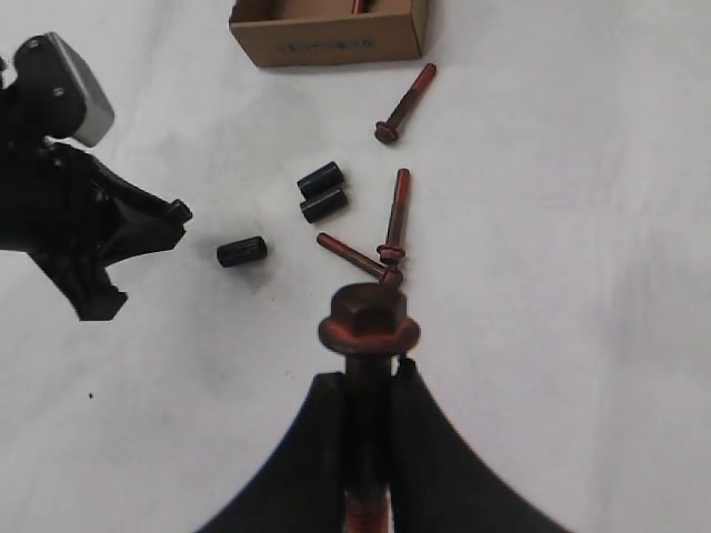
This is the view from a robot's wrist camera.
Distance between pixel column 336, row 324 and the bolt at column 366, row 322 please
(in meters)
0.007 meters
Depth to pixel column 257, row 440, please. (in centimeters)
38.1 centimeters
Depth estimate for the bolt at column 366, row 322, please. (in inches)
3.9 inches
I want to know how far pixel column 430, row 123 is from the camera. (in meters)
0.435 meters
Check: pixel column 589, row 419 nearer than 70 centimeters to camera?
yes
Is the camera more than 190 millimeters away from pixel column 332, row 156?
yes
